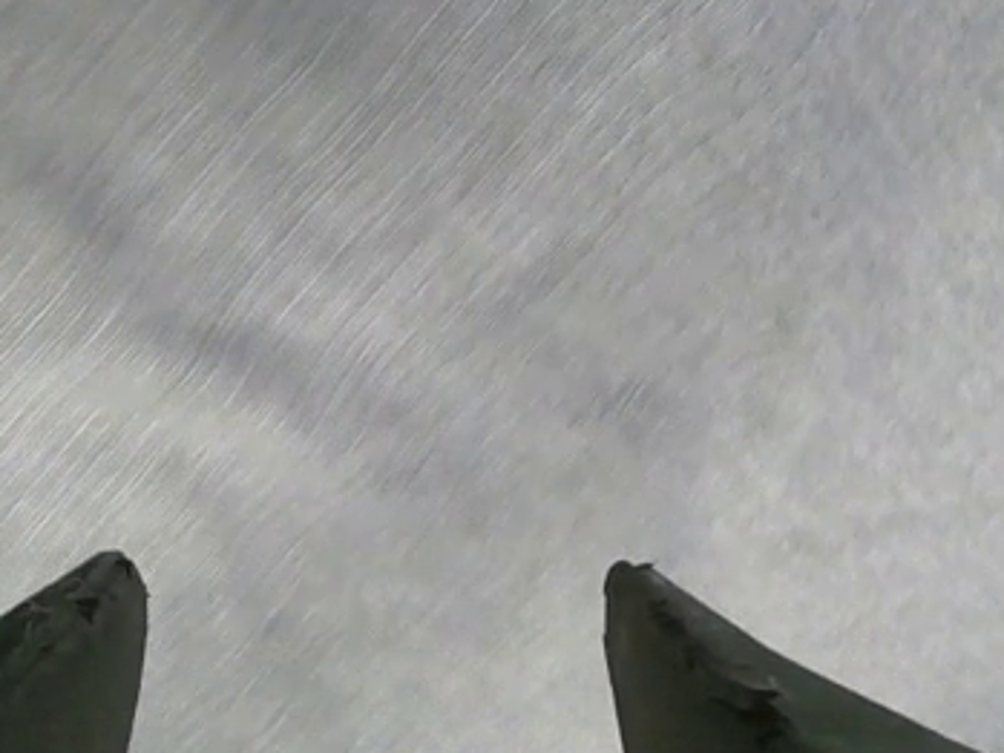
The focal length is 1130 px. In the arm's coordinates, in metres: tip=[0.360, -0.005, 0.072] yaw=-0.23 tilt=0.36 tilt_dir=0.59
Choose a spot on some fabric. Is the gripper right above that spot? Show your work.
Fabric: at (381, 188)
Where the gripper would land: (297, 352)
Gap right in the picture ≈ 0.015 m
Gap up in the picture ≈ 0.029 m
Picture right, in the arm's axes = (cos(yaw), sin(yaw)) = (cos(-0.23), sin(-0.23)) = (0.974, -0.228)
Picture up, in the arm's axes = (-sin(yaw), cos(yaw)) = (0.228, 0.974)
Move = gap right × picture right + gap up × picture up = 0.015 × (0.974, -0.228) + 0.029 × (0.228, 0.974) = (0.021, 0.025) m
Target = tip + move = (0.360, -0.005) + (0.021, 0.025) = (0.381, 0.020) m
Length of the move = √(0.021² + 0.025²) = 0.033 m
Lined up (within 0.02 m)? 0.033 ≥ 0.02, so no
